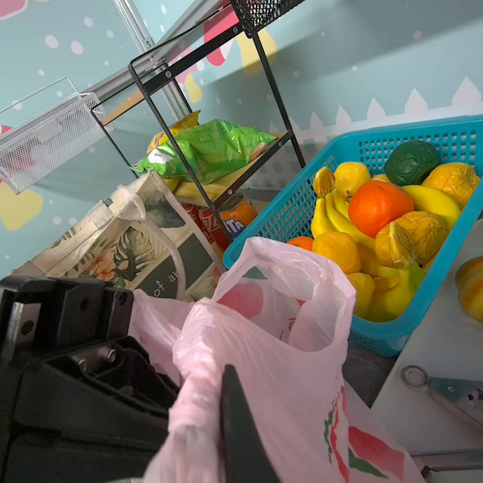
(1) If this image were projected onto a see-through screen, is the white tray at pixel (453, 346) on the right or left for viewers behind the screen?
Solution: left
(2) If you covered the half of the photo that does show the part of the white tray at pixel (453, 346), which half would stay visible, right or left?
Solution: left
